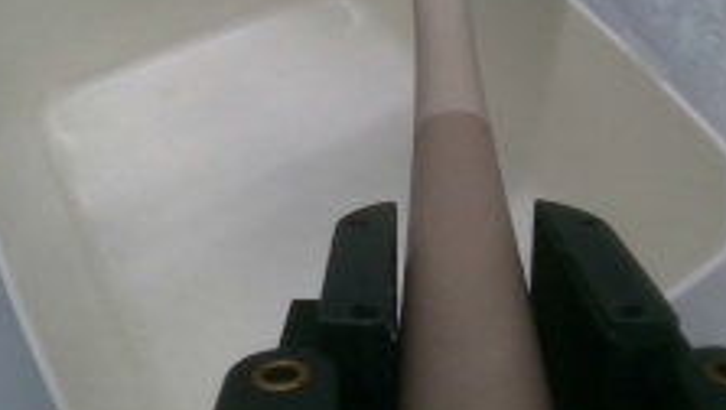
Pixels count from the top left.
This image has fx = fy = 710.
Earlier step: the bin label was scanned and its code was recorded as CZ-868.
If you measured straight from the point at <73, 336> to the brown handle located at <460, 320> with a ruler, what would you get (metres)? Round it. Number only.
0.17
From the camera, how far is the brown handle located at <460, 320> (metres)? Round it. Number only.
0.08
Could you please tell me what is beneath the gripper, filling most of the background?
It is an empty-looking, off-white bin or tray with raised sides.
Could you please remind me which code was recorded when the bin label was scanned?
The recorded code was CZ-868.
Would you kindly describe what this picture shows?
Two black gripper jaws are on either side of a long, smooth, brownish-pink rod-like object above a pale, open container on a grey-blue surface.
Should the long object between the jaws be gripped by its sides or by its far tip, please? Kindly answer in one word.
Sides
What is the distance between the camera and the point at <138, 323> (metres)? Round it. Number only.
0.29
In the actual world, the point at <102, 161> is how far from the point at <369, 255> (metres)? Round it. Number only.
0.28
